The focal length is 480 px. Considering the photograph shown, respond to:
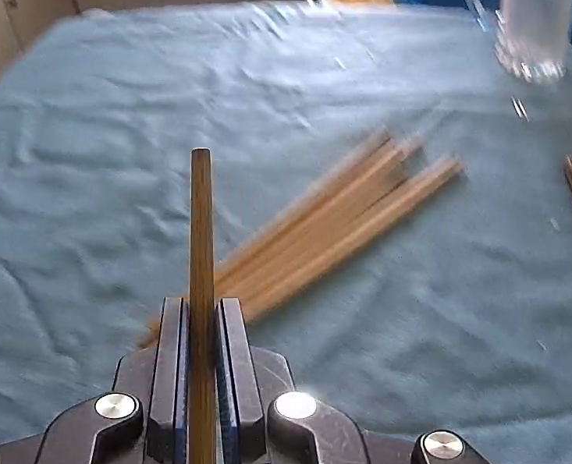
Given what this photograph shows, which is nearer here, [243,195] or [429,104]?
[243,195]

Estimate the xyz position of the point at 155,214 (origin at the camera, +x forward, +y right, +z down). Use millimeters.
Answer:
(333, -93, -12)

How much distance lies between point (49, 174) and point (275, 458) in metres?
0.365

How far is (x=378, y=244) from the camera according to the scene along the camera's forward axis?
1.010ft

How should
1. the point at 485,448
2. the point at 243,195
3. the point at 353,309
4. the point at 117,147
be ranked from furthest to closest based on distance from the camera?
the point at 117,147 → the point at 243,195 → the point at 353,309 → the point at 485,448

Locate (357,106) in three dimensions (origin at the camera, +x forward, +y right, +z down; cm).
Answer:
(40.6, 6.4, -10.7)

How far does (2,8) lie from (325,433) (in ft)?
5.029

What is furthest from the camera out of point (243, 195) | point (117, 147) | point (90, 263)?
point (117, 147)

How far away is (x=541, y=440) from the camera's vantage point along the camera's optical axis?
0.212 metres

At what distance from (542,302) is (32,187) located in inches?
15.42

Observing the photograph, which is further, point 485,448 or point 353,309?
point 353,309

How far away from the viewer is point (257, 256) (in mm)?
302

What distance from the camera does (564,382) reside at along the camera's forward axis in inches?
9.14

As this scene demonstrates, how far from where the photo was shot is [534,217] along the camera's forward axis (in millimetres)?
313

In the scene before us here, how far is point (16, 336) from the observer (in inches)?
10.44

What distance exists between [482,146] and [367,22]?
239mm

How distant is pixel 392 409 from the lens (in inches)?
9.24

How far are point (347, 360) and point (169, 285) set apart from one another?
119 millimetres

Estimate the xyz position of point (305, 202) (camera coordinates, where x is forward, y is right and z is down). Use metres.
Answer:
(0.333, 0.014, -0.020)

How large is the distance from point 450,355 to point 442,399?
2.8cm

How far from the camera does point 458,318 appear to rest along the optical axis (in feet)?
0.878

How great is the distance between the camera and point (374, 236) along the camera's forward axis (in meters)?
0.310

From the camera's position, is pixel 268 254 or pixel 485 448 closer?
pixel 485 448
